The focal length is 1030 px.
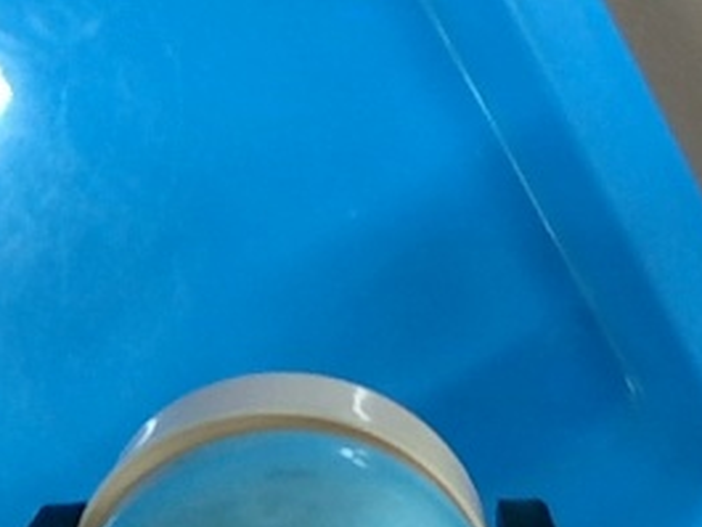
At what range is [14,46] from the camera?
0.632 feet

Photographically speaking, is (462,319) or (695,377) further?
(462,319)

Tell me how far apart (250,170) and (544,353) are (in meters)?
0.067

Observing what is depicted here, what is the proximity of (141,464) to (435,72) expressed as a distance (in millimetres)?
91

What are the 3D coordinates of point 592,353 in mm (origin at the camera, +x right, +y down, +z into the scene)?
(47, 17, 200)

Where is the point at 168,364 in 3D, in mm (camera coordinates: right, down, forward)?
(-36, 20, 207)

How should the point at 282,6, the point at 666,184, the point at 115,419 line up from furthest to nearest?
1. the point at 115,419
2. the point at 282,6
3. the point at 666,184

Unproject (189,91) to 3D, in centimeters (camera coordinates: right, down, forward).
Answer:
(-3.1, -3.3, 19.3)

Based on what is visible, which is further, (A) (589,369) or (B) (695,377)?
(A) (589,369)

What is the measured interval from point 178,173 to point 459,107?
5.5cm

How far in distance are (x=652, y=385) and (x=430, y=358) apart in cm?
4.2

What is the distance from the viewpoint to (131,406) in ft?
0.691

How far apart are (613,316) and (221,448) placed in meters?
0.091

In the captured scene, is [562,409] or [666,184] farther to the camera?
[562,409]

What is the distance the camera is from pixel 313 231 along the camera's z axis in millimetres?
198

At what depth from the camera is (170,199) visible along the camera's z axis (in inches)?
7.82

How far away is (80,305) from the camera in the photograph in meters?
0.206

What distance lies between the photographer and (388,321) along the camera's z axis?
0.662 feet

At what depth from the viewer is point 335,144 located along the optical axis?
19.4 cm

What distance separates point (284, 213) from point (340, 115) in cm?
2.2

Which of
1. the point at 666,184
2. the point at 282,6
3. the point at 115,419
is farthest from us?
the point at 115,419

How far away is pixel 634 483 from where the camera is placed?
19.2 centimetres

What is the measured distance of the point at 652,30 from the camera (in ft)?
0.619
